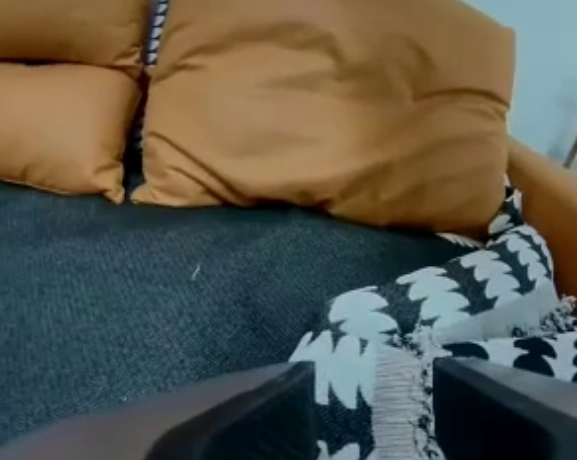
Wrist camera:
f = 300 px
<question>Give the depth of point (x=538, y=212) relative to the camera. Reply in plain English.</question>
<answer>35.5 cm.</answer>
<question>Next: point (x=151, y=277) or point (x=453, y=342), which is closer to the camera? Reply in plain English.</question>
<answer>Point (x=453, y=342), by the look of it.</answer>
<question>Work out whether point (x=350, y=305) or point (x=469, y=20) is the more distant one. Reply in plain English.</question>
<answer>That would be point (x=469, y=20).</answer>
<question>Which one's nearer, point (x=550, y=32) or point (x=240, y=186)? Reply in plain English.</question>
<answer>Point (x=240, y=186) is in front.</answer>
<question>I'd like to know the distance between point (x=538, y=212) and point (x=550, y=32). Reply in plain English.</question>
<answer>Approximately 46.7 cm.</answer>
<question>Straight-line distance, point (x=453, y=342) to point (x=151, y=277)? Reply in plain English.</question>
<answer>Approximately 24.1 cm.</answer>
